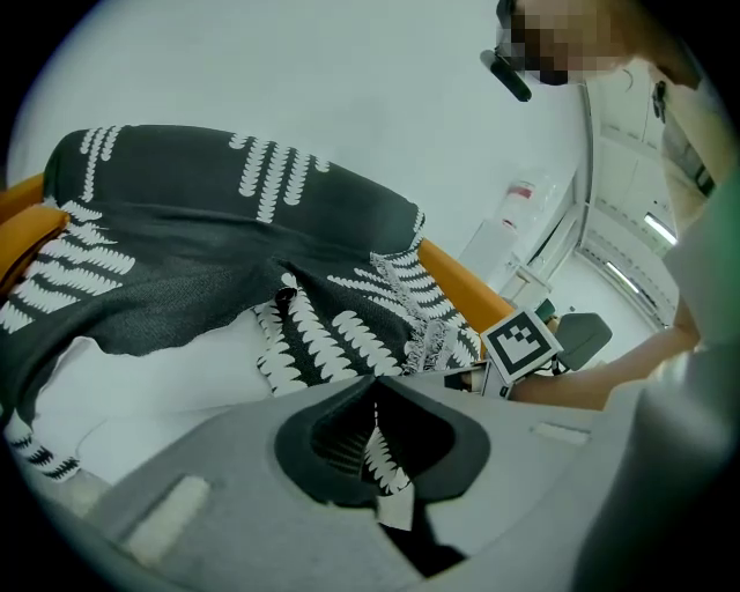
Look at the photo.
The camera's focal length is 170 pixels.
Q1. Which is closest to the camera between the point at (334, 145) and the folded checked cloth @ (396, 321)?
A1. Not found.

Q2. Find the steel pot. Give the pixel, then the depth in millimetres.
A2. Steel pot not found.

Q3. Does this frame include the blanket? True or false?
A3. True.

